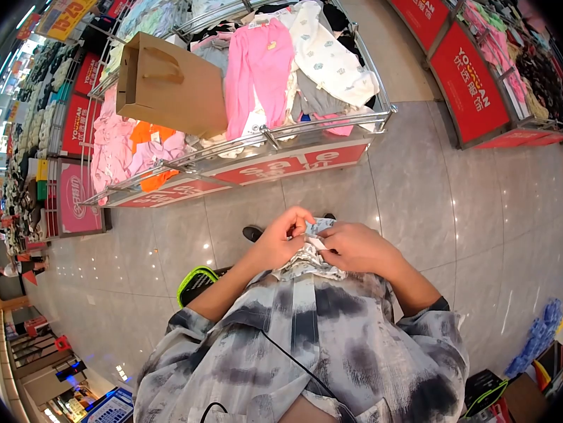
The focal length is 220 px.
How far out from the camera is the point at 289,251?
344 millimetres

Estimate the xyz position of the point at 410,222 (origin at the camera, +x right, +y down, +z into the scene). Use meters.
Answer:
(0.857, 0.071, 1.254)

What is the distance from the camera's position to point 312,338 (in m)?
0.220

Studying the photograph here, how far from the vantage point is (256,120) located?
2.209ft

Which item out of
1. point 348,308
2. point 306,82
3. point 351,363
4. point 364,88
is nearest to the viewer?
point 351,363

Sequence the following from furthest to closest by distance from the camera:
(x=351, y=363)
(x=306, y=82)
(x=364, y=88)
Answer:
(x=306, y=82) > (x=364, y=88) > (x=351, y=363)

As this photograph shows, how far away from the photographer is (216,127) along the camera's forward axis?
72.2 centimetres

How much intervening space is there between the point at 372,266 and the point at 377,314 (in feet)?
0.252

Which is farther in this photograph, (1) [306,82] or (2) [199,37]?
(2) [199,37]

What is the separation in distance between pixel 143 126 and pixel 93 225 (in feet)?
4.940

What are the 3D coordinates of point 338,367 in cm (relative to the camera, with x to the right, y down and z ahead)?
(6.3, 16.6, 18.1)

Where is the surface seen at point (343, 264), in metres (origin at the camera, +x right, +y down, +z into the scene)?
(0.099, 0.083, 0.329)

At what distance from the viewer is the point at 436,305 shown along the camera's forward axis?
0.298 meters

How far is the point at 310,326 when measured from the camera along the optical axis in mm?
240

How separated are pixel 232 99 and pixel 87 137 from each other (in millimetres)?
981

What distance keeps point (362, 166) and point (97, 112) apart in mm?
1763

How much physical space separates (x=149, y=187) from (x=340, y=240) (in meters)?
0.837

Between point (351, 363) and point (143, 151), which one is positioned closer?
point (351, 363)

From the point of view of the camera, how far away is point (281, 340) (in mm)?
224

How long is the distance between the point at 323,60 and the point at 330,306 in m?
0.717

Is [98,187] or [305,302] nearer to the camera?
[305,302]

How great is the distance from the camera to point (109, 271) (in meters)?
1.898

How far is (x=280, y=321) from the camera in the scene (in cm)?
25.6
